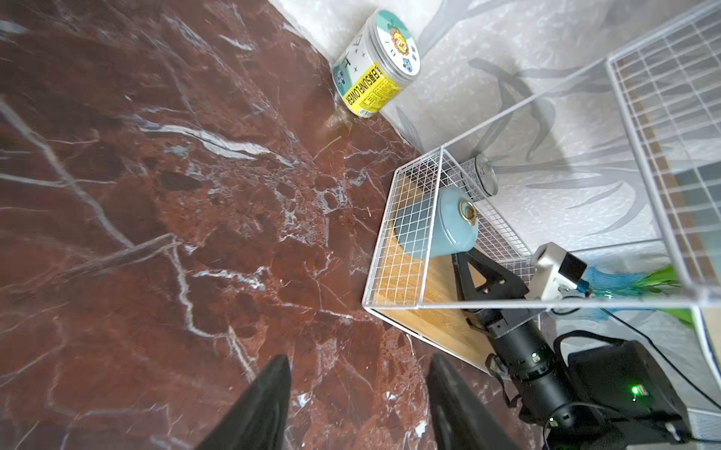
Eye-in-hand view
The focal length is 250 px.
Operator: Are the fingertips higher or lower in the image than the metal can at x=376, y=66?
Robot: lower
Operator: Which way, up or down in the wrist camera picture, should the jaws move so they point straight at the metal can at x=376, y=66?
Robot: up
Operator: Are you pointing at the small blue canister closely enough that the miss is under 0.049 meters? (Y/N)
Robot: N
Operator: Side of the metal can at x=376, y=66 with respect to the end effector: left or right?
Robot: right
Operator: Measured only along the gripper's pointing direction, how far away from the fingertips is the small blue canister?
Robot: ~0.194 meters
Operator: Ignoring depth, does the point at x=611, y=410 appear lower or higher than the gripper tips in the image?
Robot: lower
